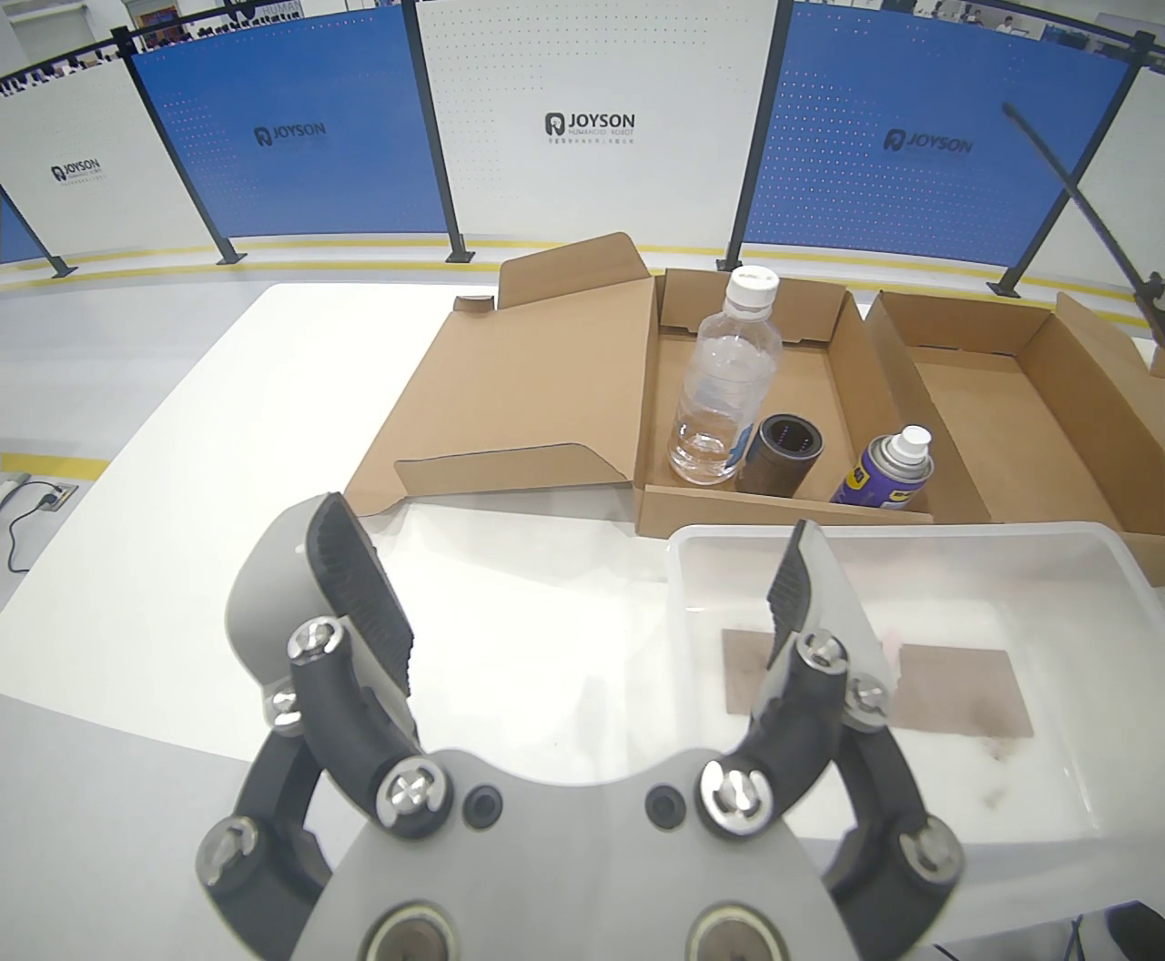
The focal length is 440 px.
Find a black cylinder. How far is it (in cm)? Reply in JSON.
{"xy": [785, 450], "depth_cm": 33.1}
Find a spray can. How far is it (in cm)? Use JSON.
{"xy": [887, 473], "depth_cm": 28.8}
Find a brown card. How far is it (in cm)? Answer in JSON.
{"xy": [956, 692], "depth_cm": 29.0}
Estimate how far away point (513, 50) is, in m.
1.716
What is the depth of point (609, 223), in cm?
223.0
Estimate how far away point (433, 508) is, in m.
0.396
